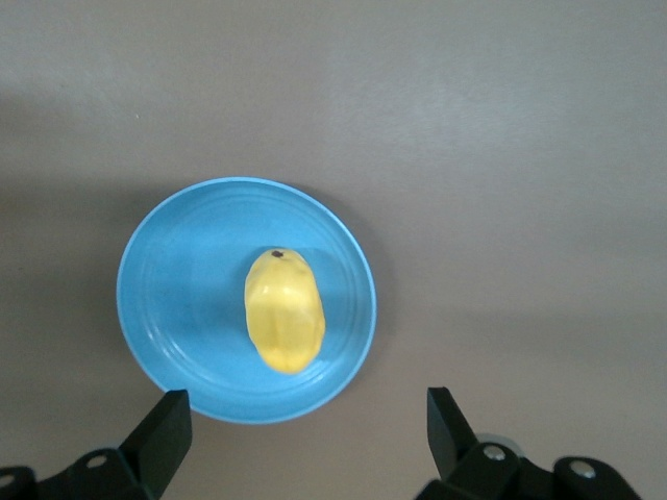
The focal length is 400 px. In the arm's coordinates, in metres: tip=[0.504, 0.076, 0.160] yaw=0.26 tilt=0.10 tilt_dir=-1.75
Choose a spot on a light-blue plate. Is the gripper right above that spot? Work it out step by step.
Light-blue plate: pixel (191, 254)
Going straight down, the gripper lands at: (325, 306)
Error right in the image ≈ -0.106 m
Error up in the image ≈ 0.026 m
Image right, in the arm's axes = (cos(yaw), sin(yaw)) = (cos(0.26), sin(0.26)) = (0.966, 0.257)
Image up, in the arm's axes = (-sin(yaw), cos(yaw)) = (-0.257, 0.966)
Move = error right * image right + error up * image up = -0.106 * (0.966, 0.257) + 0.026 * (-0.257, 0.966) = (-0.109, -0.002) m
New position = tip + move = (0.504, 0.076) + (-0.109, -0.002) = (0.395, 0.074) m
Length of the move = sqrt((-0.109)^2 + (-0.002)^2) = 0.109 m
Lined up (within 0.02 m)? 0.109 >= 0.02, so no
